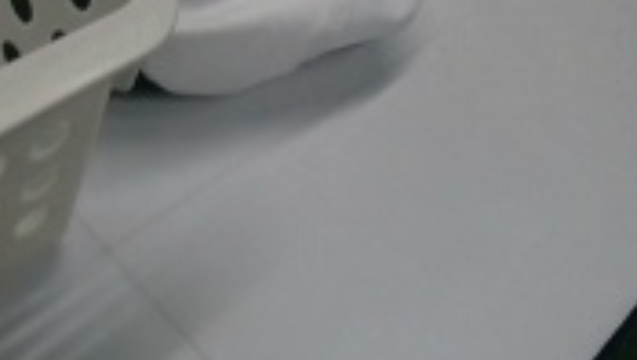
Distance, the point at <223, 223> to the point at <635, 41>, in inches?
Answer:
about 8.2in
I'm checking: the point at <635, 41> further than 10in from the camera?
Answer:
yes
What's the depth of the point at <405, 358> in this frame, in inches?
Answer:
about 8.3in
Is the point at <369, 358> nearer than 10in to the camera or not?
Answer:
yes
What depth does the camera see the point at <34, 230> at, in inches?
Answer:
about 6.9in
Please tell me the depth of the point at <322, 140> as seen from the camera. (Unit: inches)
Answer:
about 9.7in
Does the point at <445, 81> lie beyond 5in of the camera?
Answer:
yes
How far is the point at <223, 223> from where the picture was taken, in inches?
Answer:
about 8.5in
